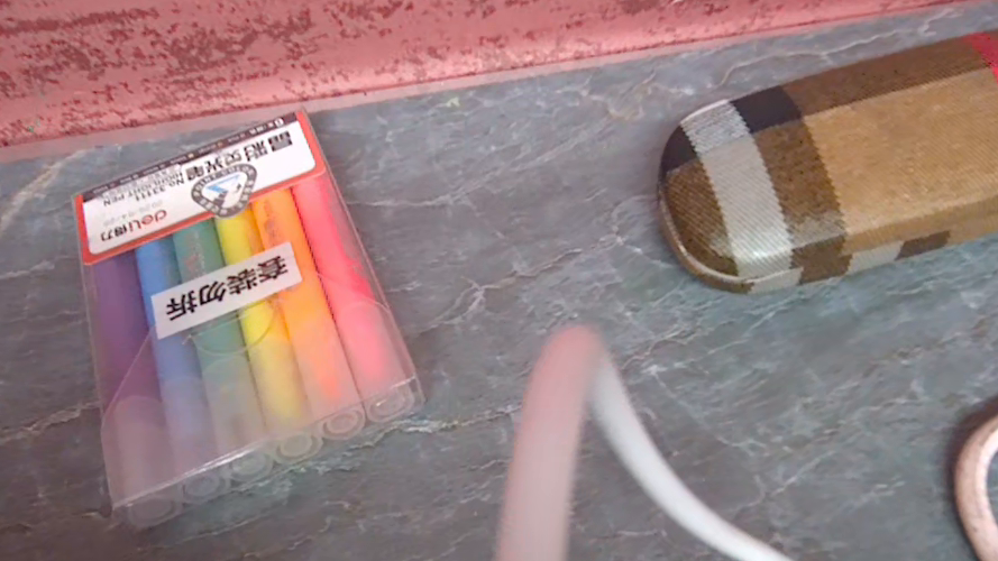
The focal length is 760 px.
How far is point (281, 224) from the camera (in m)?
0.270
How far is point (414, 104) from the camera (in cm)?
32.1
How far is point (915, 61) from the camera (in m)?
0.242
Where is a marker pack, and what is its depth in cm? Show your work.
Location: (253, 359)
Opposite edges: (94, 368), (364, 253)
Span in the image = √((364 − 94)² + (368 − 253)²) = 293 px
Physical span ≈ 9.5 cm
Distance from the camera = focal length × physical span ÷ span in the image = 760 × 9.5 ÷ 293 = 24.6 cm
